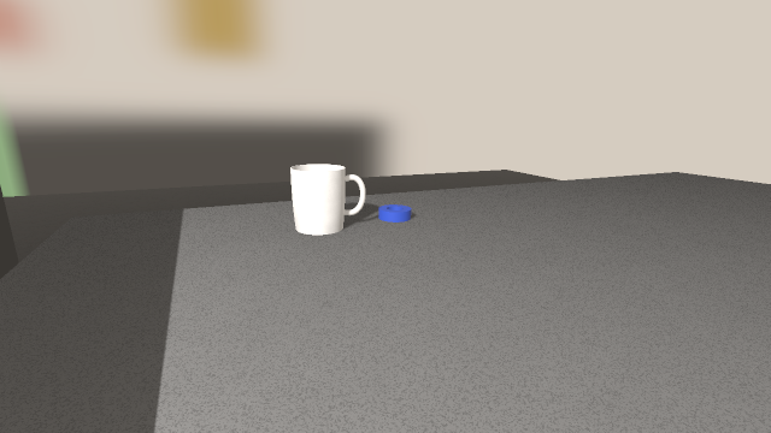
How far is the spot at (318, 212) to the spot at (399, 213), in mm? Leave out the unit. 162
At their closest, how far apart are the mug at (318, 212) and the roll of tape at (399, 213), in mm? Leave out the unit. 52
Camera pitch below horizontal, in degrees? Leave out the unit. 15
